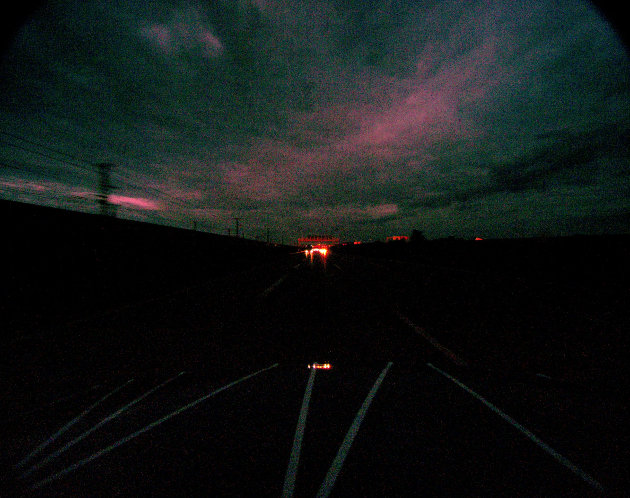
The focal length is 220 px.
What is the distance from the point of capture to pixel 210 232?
44.4 metres

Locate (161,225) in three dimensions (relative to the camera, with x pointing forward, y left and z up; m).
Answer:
(30.31, 21.22, 3.54)

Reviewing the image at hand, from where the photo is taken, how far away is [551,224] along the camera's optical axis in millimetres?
34131

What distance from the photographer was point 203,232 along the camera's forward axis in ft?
137

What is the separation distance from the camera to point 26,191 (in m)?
26.9

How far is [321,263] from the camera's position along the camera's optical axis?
81.2ft

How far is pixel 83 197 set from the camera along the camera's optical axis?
1142 inches

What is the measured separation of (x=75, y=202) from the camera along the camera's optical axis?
31564mm

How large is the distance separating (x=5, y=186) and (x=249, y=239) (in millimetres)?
48650

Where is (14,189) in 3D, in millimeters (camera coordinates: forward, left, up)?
(25825, 35198, 7213)

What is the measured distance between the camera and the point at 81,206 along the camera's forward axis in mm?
31499

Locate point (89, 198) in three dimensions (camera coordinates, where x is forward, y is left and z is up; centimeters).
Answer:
(3145, 3230, 752)

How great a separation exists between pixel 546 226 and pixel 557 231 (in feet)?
4.88

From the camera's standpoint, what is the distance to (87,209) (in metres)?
31.6
